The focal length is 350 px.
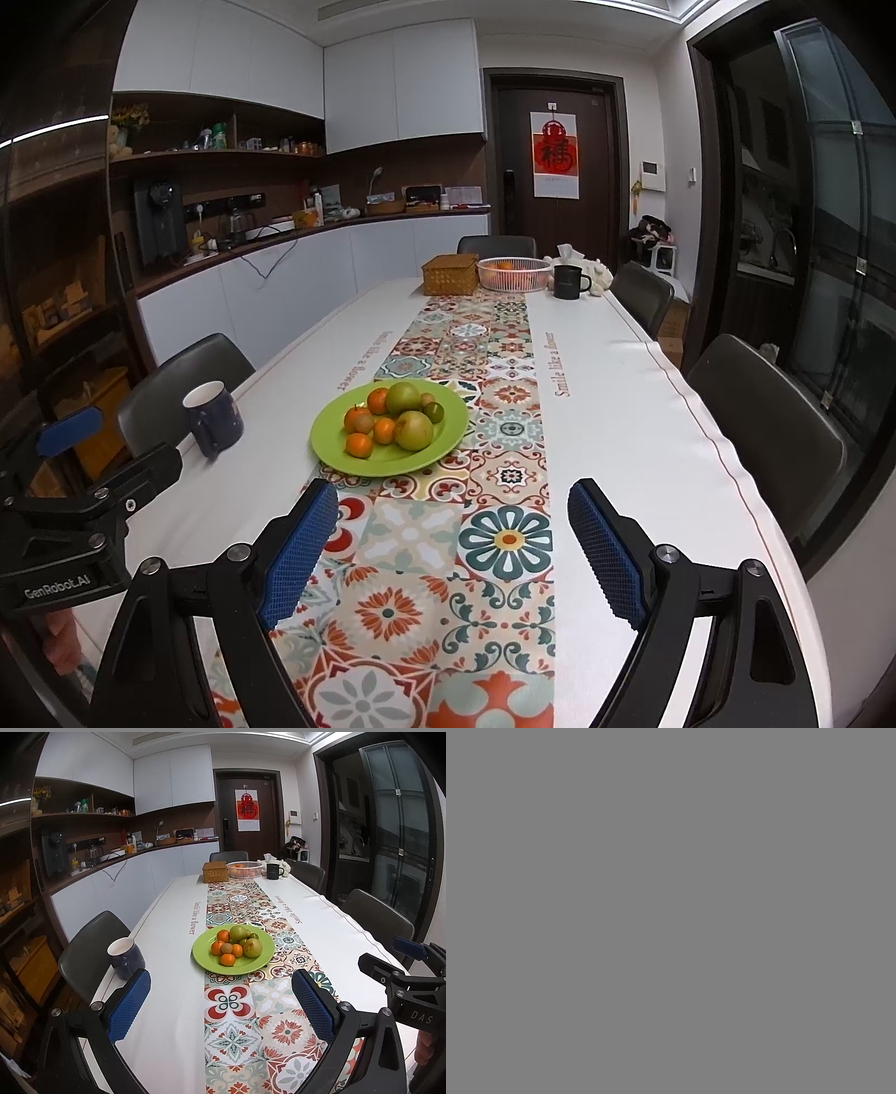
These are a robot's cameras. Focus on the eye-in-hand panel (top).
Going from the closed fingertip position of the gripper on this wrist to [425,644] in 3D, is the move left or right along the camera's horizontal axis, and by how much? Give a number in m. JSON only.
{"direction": "left", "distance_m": 0.023}

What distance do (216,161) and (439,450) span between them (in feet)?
5.98

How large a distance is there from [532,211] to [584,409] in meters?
2.20

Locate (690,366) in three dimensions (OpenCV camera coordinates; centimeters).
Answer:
(149.0, -12.5, 180.4)

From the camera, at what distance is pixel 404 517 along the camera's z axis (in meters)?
0.35

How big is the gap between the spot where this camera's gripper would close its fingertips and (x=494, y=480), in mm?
271

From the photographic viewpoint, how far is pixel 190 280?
0.89 meters

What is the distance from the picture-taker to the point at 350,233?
2019 mm

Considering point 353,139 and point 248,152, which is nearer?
point 248,152

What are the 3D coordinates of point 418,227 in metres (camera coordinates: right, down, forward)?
(-0.219, -0.984, 1.986)

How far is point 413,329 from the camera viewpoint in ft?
2.70

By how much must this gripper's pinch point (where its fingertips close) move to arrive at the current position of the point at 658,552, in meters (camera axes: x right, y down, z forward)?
(0.052, 0.007, -0.059)

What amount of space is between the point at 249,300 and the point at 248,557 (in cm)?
144.2

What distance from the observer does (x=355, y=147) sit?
1.74 metres

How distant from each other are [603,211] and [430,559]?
259.3 cm

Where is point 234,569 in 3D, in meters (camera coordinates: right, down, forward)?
(-0.054, 0.046, 0.064)

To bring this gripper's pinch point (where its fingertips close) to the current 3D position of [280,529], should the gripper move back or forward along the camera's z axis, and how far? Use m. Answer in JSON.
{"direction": "back", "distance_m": 0.047}

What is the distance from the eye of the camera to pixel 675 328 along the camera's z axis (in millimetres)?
1830

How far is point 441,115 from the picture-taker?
158.5cm

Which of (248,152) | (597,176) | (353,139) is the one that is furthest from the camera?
(597,176)

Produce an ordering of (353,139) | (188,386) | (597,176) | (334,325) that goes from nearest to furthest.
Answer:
1. (188,386)
2. (334,325)
3. (353,139)
4. (597,176)

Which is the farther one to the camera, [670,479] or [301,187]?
[301,187]

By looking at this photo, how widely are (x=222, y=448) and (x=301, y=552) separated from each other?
0.48 meters

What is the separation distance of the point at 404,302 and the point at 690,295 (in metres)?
1.72

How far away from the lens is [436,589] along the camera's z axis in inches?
10.63

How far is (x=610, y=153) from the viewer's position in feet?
6.20

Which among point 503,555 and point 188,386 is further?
point 188,386
